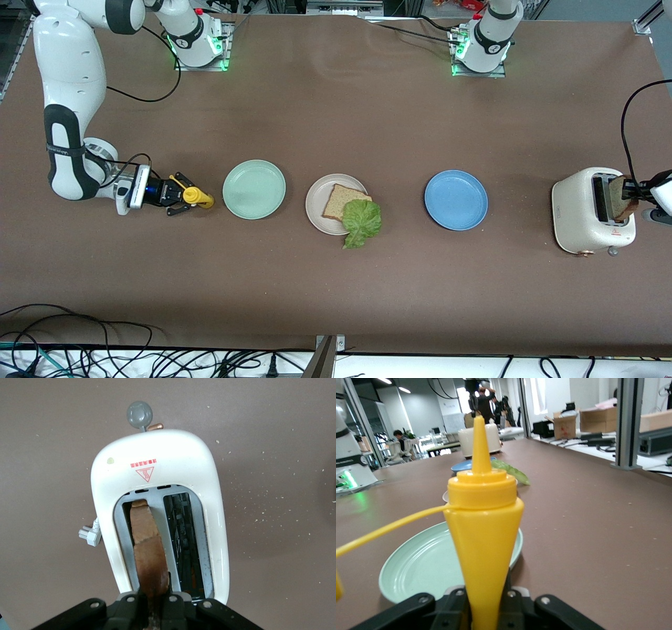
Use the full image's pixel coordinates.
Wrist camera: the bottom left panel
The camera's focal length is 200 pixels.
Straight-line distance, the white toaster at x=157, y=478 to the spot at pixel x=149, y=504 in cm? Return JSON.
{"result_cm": 2.8}

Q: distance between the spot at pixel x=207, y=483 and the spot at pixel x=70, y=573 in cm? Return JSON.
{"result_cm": 36.5}

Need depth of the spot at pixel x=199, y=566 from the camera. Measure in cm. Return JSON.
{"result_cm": 21.9}

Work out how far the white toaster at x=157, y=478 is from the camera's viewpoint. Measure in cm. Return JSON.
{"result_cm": 19.0}

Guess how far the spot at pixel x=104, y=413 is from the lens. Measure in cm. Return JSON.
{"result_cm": 32.8}

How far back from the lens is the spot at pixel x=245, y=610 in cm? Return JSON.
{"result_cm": 41.6}

